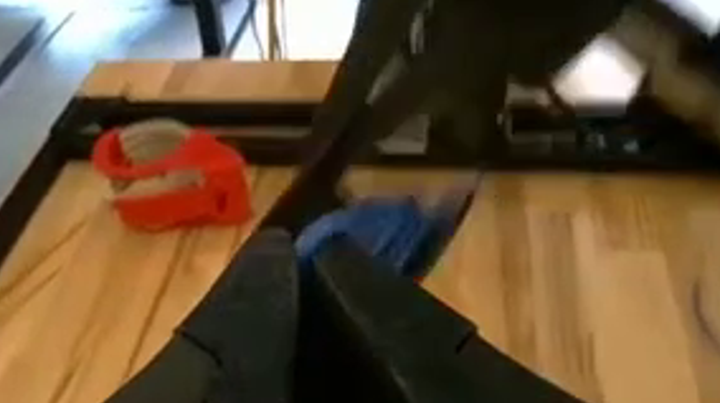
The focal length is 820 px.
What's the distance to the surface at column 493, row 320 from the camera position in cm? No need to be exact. 58cm
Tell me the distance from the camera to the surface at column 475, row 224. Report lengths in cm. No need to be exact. 65cm
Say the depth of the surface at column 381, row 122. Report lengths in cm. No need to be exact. 22cm
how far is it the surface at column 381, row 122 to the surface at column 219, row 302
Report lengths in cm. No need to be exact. 14cm
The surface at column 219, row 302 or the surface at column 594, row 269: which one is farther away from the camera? the surface at column 594, row 269
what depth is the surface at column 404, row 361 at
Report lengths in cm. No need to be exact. 7cm
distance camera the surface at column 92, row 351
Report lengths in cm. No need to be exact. 57cm
